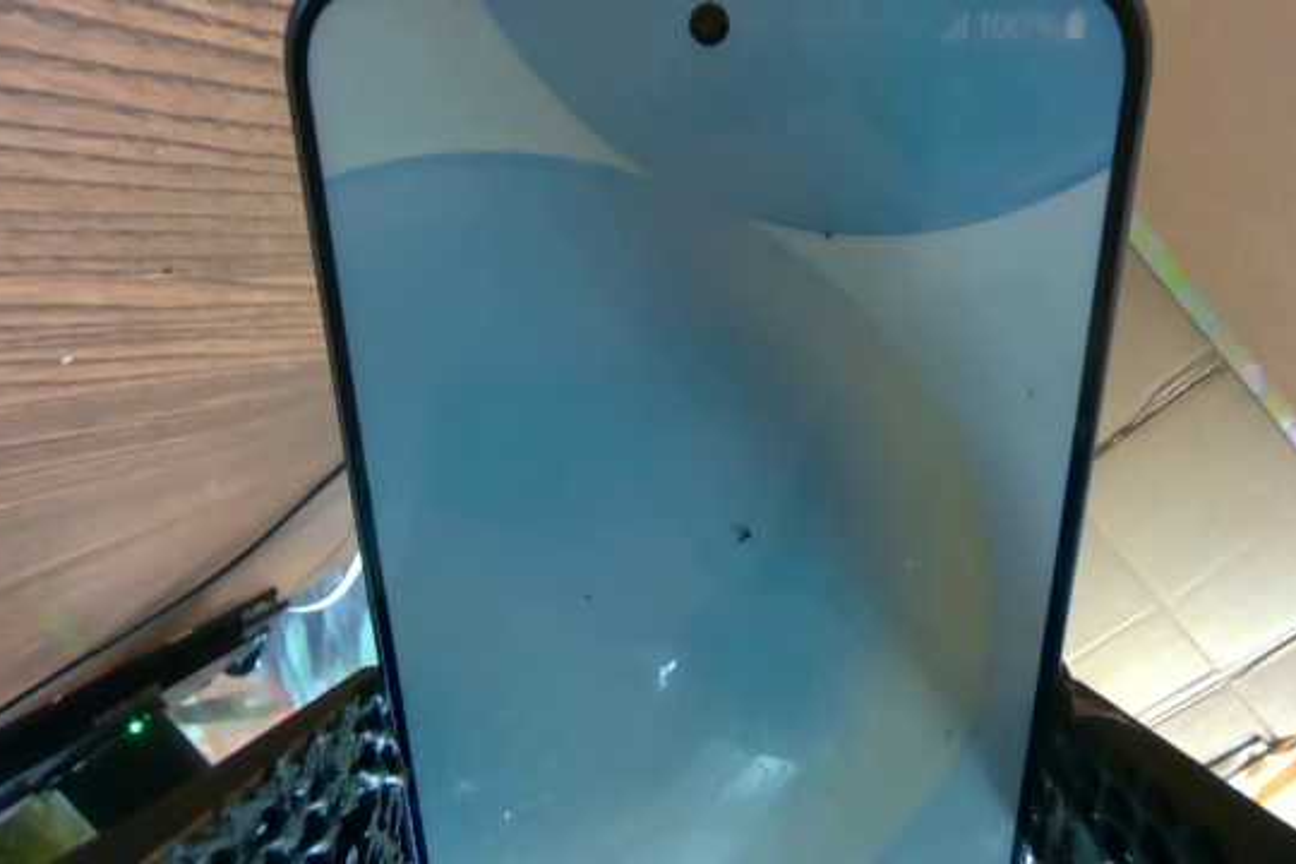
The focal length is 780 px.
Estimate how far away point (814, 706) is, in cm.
8.1
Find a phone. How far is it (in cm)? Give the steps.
Position in the image: (721, 229)
Endpoints: (344, 432), (1093, 432)
Apparent size = 1093 − 344 = 749 px
Actual size ≈ 6.8 cm
Depth = focal length × actual size ÷ apparent size = 780 × 6.8 ÷ 749 = 7.1 cm
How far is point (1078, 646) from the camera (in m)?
0.911
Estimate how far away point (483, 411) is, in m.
0.070
